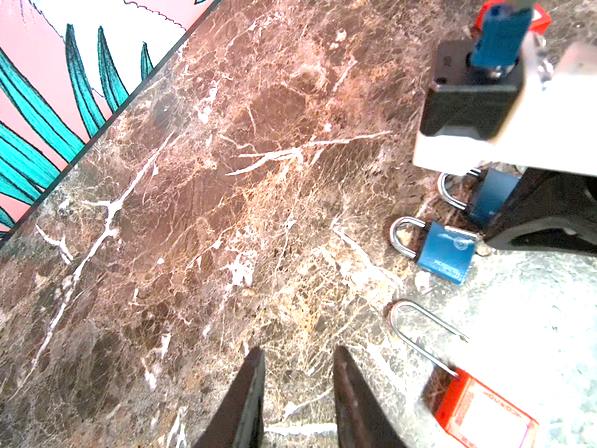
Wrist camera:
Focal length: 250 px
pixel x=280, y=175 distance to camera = 25.3 centimeters
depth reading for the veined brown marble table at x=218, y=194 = 26.0 centimeters
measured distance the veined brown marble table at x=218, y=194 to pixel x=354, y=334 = 18.0 centimeters
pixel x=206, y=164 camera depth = 27.0 centimeters
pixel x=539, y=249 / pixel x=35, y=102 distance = 48.2 centimeters
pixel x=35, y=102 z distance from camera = 27.1 centimeters
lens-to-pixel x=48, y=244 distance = 27.9 centimeters
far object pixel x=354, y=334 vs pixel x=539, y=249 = pixel x=354, y=334
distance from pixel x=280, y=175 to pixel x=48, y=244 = 27.0 centimeters
